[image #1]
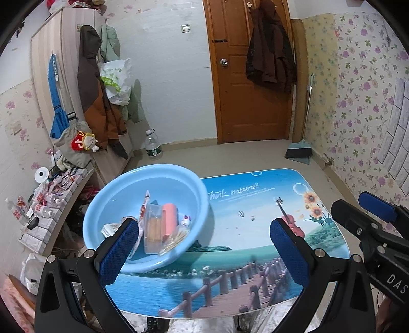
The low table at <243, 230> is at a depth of 307 millimetres.
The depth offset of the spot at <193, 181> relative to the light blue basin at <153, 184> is -59 millimetres.
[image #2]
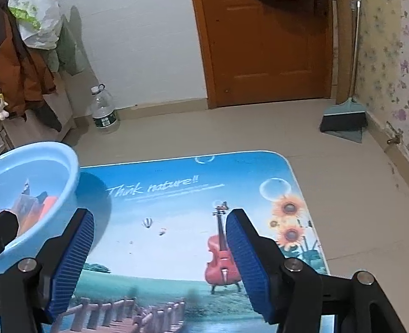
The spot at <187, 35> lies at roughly 1448 millimetres from the camera.
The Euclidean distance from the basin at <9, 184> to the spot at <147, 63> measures 1366 millimetres.
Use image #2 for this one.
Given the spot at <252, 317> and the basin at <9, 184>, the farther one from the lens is the basin at <9, 184>.
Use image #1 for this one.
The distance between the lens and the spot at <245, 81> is 1337 millimetres.
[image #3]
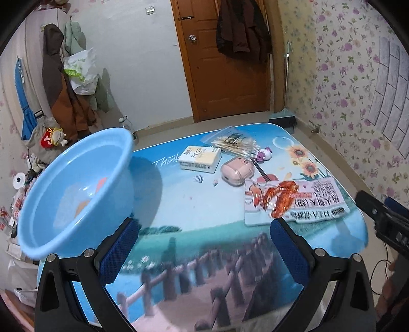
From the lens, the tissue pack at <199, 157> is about 260 millimetres away.
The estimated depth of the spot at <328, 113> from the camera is 884 millimetres.
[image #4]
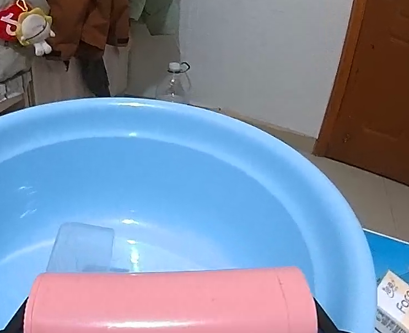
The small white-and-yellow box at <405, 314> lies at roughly 200 millimetres from the camera.
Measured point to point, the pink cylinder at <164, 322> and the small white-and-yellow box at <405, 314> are 206 millimetres apart.
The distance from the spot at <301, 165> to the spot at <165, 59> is 1503 millimetres.
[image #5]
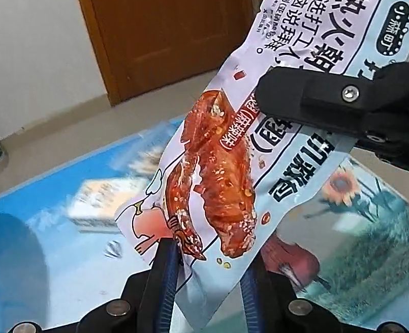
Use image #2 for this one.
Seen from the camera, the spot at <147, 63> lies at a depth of 1552 millimetres.
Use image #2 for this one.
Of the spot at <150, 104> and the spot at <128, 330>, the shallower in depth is the spot at <128, 330>.
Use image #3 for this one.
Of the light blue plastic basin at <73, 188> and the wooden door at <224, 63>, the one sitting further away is the wooden door.
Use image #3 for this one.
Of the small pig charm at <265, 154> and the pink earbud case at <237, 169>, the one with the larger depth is the small pig charm.
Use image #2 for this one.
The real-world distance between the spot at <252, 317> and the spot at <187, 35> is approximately 1540 millimetres.
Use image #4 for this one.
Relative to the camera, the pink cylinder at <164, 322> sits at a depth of 88 millimetres.
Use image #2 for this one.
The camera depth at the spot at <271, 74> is 1610 millimetres.
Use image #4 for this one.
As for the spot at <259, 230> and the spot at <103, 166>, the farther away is the spot at <103, 166>.
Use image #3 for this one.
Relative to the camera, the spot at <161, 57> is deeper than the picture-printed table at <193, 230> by 921 millimetres.
